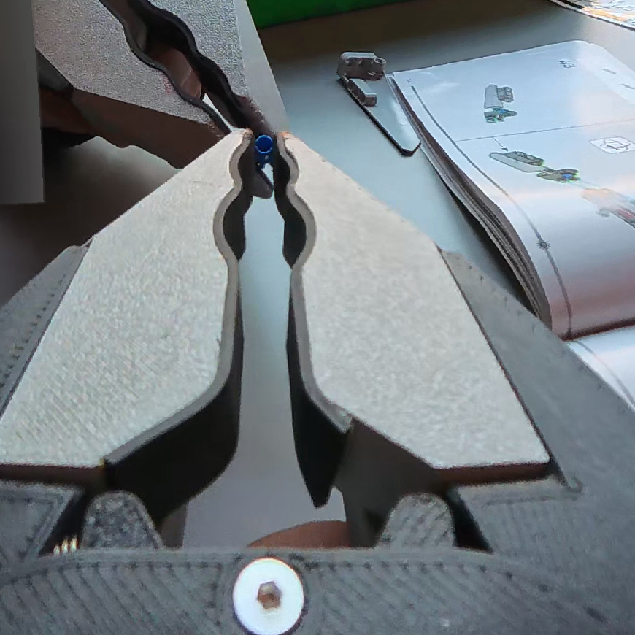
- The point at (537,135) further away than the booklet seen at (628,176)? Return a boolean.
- true
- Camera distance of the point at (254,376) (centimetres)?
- Approximately 21.4 cm.
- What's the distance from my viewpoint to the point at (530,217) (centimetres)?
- I'd estimate 22.0 cm.
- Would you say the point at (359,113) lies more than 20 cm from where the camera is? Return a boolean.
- true
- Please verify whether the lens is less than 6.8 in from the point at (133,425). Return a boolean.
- true
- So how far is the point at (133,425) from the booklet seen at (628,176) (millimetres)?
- I get 230 mm.
